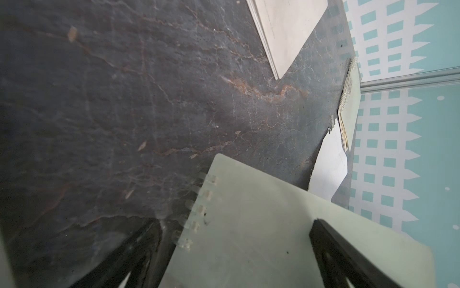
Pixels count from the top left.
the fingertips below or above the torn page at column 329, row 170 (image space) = below
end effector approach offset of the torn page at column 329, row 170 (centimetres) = 21.5
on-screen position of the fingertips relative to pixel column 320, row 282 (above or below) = above
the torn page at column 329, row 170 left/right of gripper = right
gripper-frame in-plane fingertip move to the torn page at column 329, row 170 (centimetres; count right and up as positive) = [20.8, -12.0]
